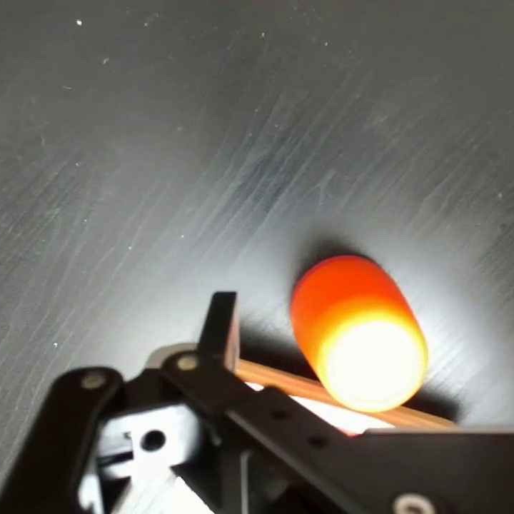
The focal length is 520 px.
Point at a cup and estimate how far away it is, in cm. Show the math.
Pixel: (350, 300)
Opposite edges: (308, 363), (409, 306)
Span in the image = √((409 - 308)² + (363 - 306)²) = 116 px
Physical span ≈ 6.2 cm
Depth = focal length × physical span / span in the image = 520 × 6.2 / 116 = 27.8 cm
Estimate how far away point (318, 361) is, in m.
0.274
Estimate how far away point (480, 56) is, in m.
0.345
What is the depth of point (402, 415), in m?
0.374
